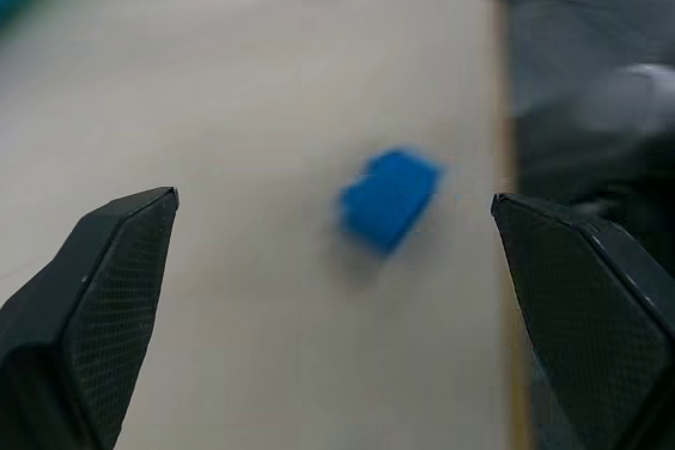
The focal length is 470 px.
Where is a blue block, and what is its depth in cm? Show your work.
Pixel: (389, 198)
Endpoints: (354, 237), (418, 156)
Size in the image = sqrt((418 - 354)^2 + (237 - 156)^2) = 103 px
Real size: about 3.5 cm
Distance = focal length * real size / size in the image = 470 * 3.5 / 103 = 16.0 cm
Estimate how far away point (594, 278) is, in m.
0.069
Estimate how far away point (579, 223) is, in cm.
7.6
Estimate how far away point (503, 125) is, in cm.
19.2
